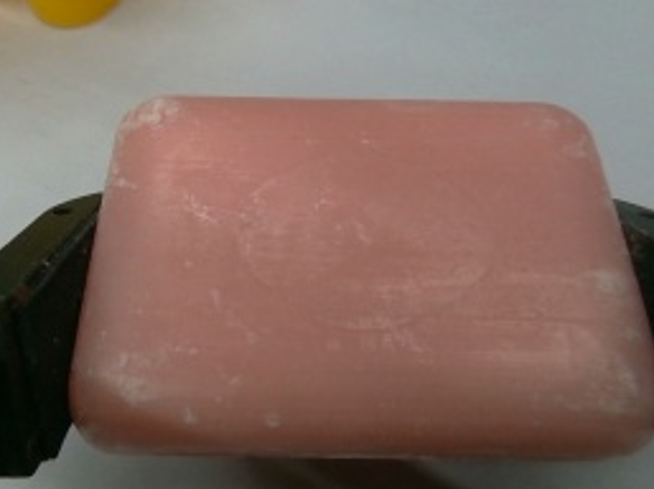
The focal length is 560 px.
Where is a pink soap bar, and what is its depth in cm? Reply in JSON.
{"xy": [365, 299], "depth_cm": 6.9}
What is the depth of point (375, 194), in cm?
7.7
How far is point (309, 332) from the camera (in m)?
0.07
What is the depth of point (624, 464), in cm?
10.0
